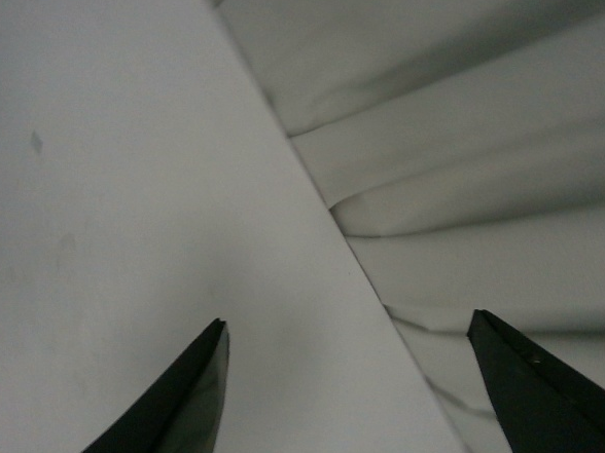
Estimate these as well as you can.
Q1. Of the two, the spot at pixel (284, 130) and the spot at pixel (12, 416), which one is farther back?
A1. I'd go with the spot at pixel (284, 130).

Q2. Distance, the spot at pixel (532, 405) to the spot at pixel (12, 416)? I need it in mm.
A2. Close to 259 millimetres.

Q3. Who is nearer to the camera, the spot at pixel (375, 375) or the spot at pixel (532, 405)?
A3. The spot at pixel (532, 405) is nearer.

Q4. nearer the camera? the spot at pixel (509, 368) or the spot at pixel (95, 252)
A4. I'd say the spot at pixel (509, 368).

Q5. Compute the depth of the spot at pixel (265, 346) in camera coordinates. I need it in mm.
A5. It's about 353 millimetres away.

